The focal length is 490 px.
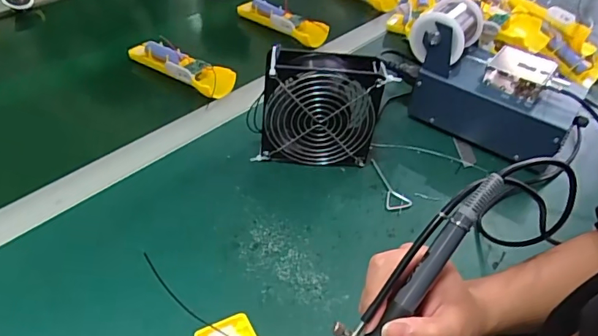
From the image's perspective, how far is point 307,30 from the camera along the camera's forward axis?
0.736m

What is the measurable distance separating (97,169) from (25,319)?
16.6cm

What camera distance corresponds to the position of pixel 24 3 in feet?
2.456

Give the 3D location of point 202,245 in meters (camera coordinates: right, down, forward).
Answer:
(-0.090, 0.072, 0.457)

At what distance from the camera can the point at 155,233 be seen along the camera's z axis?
0.456 meters

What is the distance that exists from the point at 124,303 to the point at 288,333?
0.138 m

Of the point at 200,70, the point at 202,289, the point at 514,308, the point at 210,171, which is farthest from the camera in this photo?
the point at 200,70

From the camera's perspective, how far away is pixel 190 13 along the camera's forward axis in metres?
1.075

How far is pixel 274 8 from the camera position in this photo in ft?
2.472

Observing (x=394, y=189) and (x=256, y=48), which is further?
(x=256, y=48)

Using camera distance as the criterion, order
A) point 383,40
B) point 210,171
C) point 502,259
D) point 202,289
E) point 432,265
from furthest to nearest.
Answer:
point 383,40, point 210,171, point 502,259, point 202,289, point 432,265

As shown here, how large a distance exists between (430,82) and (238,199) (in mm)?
267

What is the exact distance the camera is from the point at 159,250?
1.457 feet

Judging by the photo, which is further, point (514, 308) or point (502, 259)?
point (502, 259)

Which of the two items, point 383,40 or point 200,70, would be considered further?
point 383,40

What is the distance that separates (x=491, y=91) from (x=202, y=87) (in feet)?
1.133

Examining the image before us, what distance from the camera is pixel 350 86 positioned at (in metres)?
0.483

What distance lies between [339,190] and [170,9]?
705mm

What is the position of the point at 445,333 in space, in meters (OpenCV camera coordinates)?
(0.085, 0.097, 0.286)

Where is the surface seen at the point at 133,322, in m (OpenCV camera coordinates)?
(-0.134, 0.124, 0.395)

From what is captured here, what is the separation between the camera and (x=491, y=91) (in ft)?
1.819

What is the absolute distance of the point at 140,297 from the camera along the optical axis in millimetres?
408

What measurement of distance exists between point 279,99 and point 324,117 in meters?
0.050
